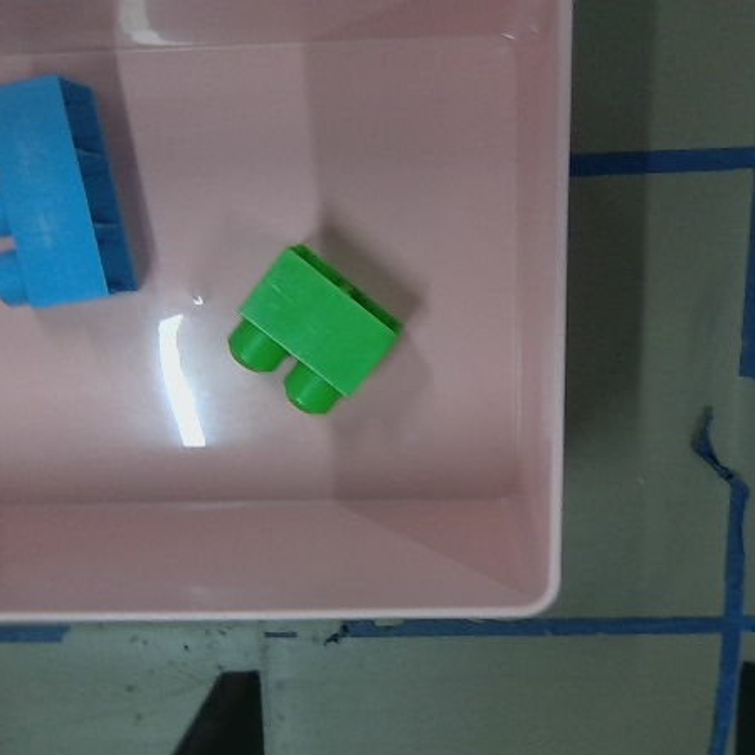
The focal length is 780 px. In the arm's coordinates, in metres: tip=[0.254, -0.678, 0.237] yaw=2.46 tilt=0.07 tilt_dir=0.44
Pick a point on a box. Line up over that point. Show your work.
Box: pixel (555, 337)
Going straight down, the gripper lands at: (476, 437)
Error right in the picture ≈ 0.027 m
Error up in the picture ≈ 0.058 m
Picture right, in the arm's axes = (cos(yaw), sin(yaw)) = (cos(2.46), sin(2.46)) = (-0.777, 0.630)
Picture up, in the arm's axes = (-sin(yaw), cos(yaw)) = (-0.630, -0.777)
Move = error right × picture right + error up × picture up = 0.027 × (-0.777, 0.630) + 0.058 × (-0.630, -0.777) = (-0.058, -0.028) m
Target = tip + move = (0.254, -0.678) + (-0.058, -0.028) = (0.196, -0.706) m
Length of the move = √((-0.058)² + (-0.028)²) = 0.064 m
Lined up before the move (within 0.02 m)? 0.064 ≥ 0.02, so no
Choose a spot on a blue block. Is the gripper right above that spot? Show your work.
Blue block: pixel (49, 187)
Going straight down, the gripper lands at: (476, 437)
Error right in the picture ≈ -0.184 m
Error up in the picture ≈ 0.121 m
Picture right, in the arm's axes = (cos(yaw), sin(yaw)) = (cos(2.46), sin(2.46)) = (-0.777, 0.630)
Picture up, in the arm's axes = (-sin(yaw), cos(yaw)) = (-0.630, -0.777)
Move = error right × picture right + error up × picture up = -0.184 × (-0.777, 0.630) + 0.121 × (-0.630, -0.777) = (0.067, -0.210) m
Target = tip + move = (0.254, -0.678) + (0.067, -0.210) = (0.321, -0.888) m
Length of the move = √(0.067² + (-0.210)²) = 0.220 m
Lined up (within 0.02 m)? 0.220 ≥ 0.02, so no
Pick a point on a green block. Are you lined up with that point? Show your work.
Green block: pixel (316, 330)
Going straight down, the gripper lands at: (476, 437)
Error right in the picture ≈ -0.071 m
Error up in the picture ≈ 0.057 m
Picture right, in the arm's axes = (cos(yaw), sin(yaw)) = (cos(2.46), sin(2.46)) = (-0.777, 0.630)
Picture up, in the arm's axes = (-sin(yaw), cos(yaw)) = (-0.630, -0.777)
Move = error right × picture right + error up × picture up = -0.071 × (-0.777, 0.630) + 0.057 × (-0.630, -0.777) = (0.019, -0.089) m
Target = tip + move = (0.254, -0.678) + (0.019, -0.089) = (0.273, -0.767) m
Length of the move = √(0.019² + (-0.089)²) = 0.091 m
Lined up (within 0.02 m)? 0.091 ≥ 0.02, so no
